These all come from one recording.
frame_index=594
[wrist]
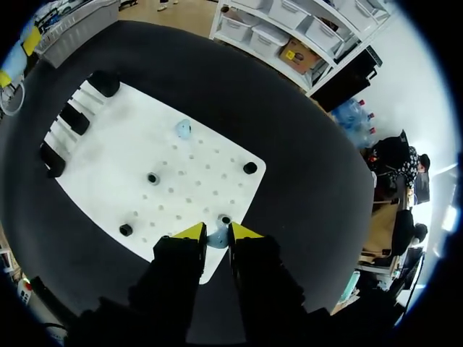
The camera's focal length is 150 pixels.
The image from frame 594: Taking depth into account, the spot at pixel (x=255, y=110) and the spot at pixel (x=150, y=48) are 8.4 inches apart.
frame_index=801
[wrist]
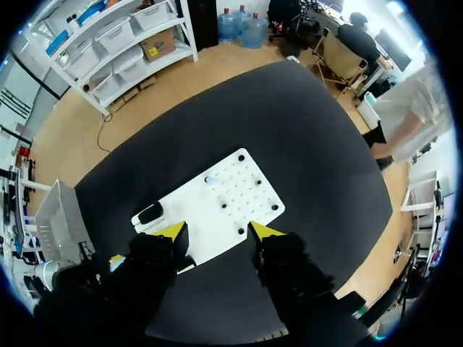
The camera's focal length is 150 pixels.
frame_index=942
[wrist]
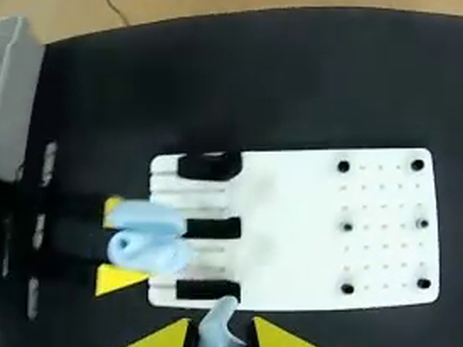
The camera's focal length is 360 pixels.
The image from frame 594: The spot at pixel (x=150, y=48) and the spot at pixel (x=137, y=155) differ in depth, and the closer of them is the spot at pixel (x=137, y=155).
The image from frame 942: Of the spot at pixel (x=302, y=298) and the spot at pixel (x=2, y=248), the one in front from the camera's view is the spot at pixel (x=2, y=248).
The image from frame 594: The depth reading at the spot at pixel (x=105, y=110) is 5.5 inches.
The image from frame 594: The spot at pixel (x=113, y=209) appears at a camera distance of 4.9 inches.
